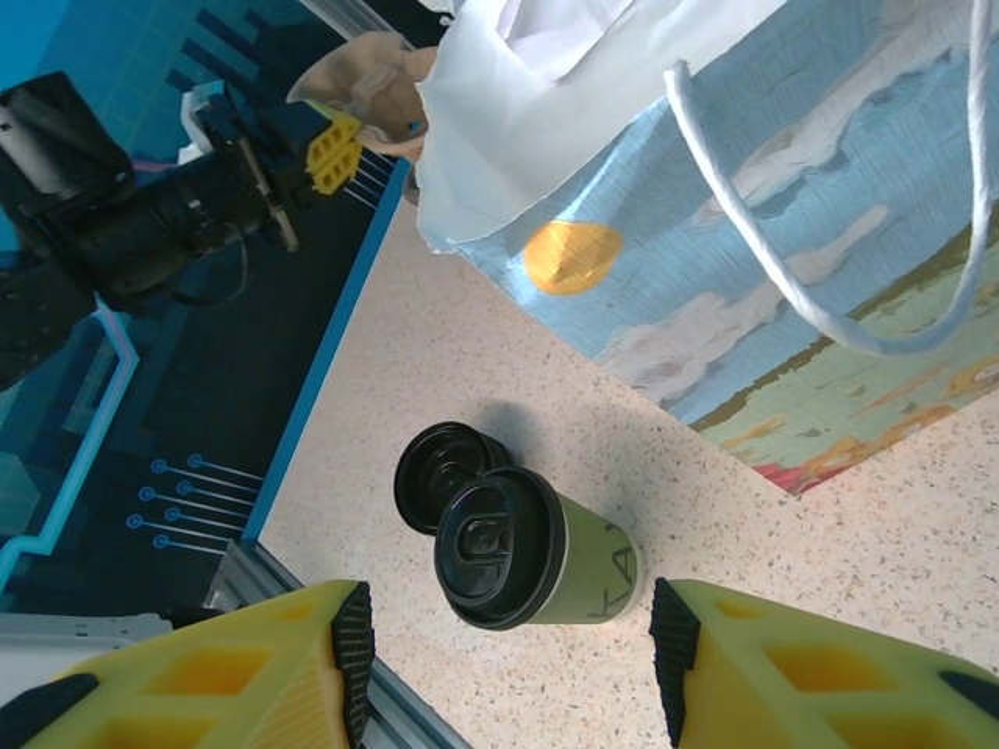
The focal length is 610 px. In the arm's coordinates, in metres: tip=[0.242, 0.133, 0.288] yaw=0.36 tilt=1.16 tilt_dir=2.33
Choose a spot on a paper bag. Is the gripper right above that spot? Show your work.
Paper bag: pixel (812, 234)
Going straight down, the gripper lands at: (936, 695)
Offset right in the image ~ 0.042 m (as if seen from straight overhead; perspective puts the point's pixel left of the landing spot)
Offset up in the image ~ 0.121 m
Image right, in the arm's axes = (cos(yaw), sin(yaw)) = (cos(0.36), sin(0.36)) = (0.936, 0.352)
Image up, in the arm's axes = (-sin(yaw), cos(yaw)) = (-0.352, 0.936)
Move = offset right * image right + offset up * image up = 0.042 * (0.936, 0.352) + 0.121 * (-0.352, 0.936) = (-0.003, 0.128) m
Target = tip + move = (0.242, 0.133) + (-0.003, 0.128) = (0.239, 0.261) m
Length of the move = sqrt((-0.003)**2 + 0.128**2) = 0.128 m
Lined up (within 0.02 m)? 0.128 >= 0.02, so no
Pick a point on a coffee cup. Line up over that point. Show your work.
Coffee cup: pixel (539, 553)
Going straight down, the gripper lands at: (936, 695)
Offset right in the image ~ -0.132 m
Offset up in the image ~ 0.068 m
Image right, in the arm's axes = (cos(yaw), sin(yaw)) = (cos(0.36), sin(0.36)) = (0.936, 0.352)
Image up, in the arm's axes = (-sin(yaw), cos(yaw)) = (-0.352, 0.936)
Move = offset right * image right + offset up * image up = -0.132 * (0.936, 0.352) + 0.068 * (-0.352, 0.936) = (-0.147, 0.017) m
Target = tip + move = (0.242, 0.133) + (-0.147, 0.017) = (0.095, 0.150) m
Length of the move = sqrt((-0.147)**2 + 0.017**2) = 0.148 m
Lined up before moving (within 0.02 m)? 0.148 >= 0.02, so no
